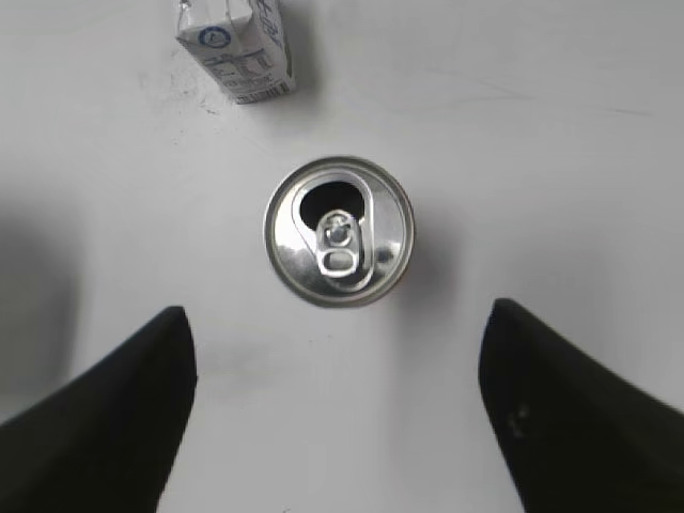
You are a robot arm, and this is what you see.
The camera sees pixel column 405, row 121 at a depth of 0.333 meters.
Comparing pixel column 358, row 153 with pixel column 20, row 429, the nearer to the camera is pixel column 20, row 429.
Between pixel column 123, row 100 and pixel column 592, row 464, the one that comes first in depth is pixel column 592, row 464.
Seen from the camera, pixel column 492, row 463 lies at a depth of 0.317 meters.
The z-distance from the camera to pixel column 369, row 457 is 0.323 meters.
